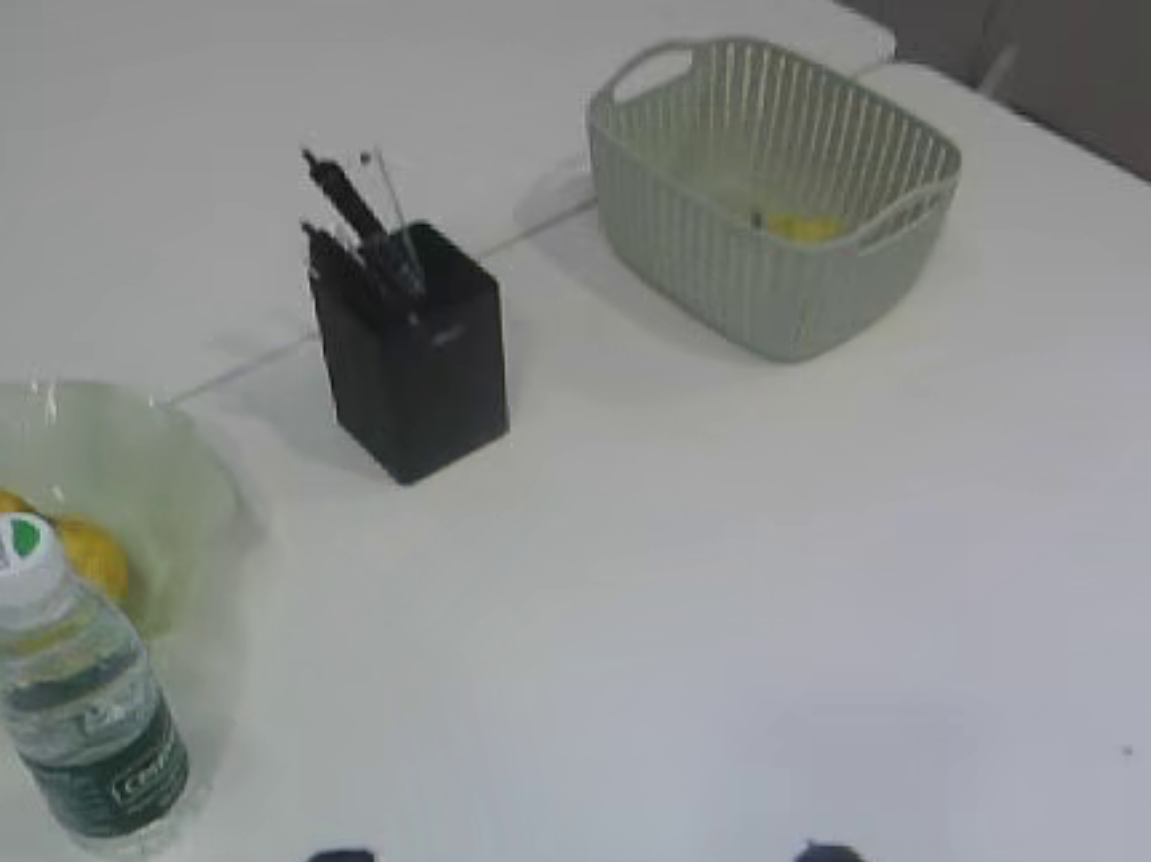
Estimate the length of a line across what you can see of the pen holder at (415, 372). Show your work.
Actual span ≈ 9.6 cm
Opposite edges: (330, 371), (500, 335)
Span in the image = √((500 - 330)² + (371 - 335)²) = 174 px
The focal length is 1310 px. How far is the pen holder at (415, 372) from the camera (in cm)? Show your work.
Distance from the camera = focal length × actual span / span in the image = 1310 × 9.6 / 174 = 72.3 cm
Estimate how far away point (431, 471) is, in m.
0.731
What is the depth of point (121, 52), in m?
1.035
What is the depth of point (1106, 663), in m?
0.638
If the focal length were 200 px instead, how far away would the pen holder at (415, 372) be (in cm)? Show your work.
Distance from the camera = focal length × actual span / span in the image = 200 × 9.6 / 174 = 11.0 cm
